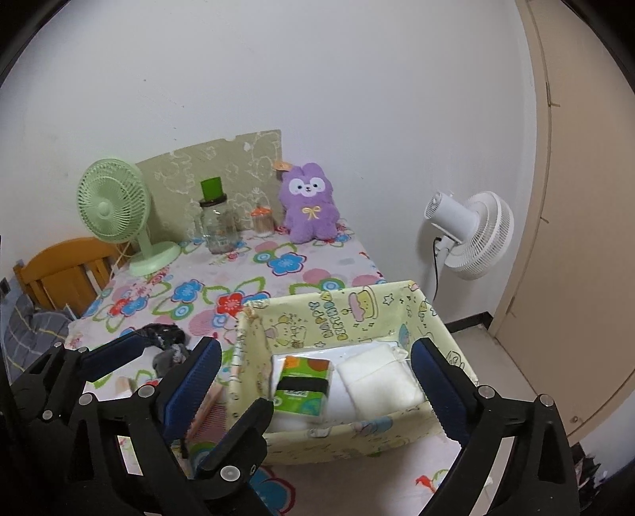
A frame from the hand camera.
Quick sanity check: the spot at (179, 308) more than 270 millimetres out from the camera? Yes or no?

yes

The spot at (498, 158) or the spot at (211, 359), farther from camera?

spot at (498, 158)

How far does the camera sit from the spot at (188, 195), in mm? Just the number.

626

Does the spot at (426, 212) appear closer to the camera than the spot at (487, 283) in this picture? Yes or no?

yes

What's the depth to the spot at (309, 257), in mm? Just the number.

536

How far is it from the spot at (498, 158) over to the spot at (188, 195), in mm? Just the number.

1106

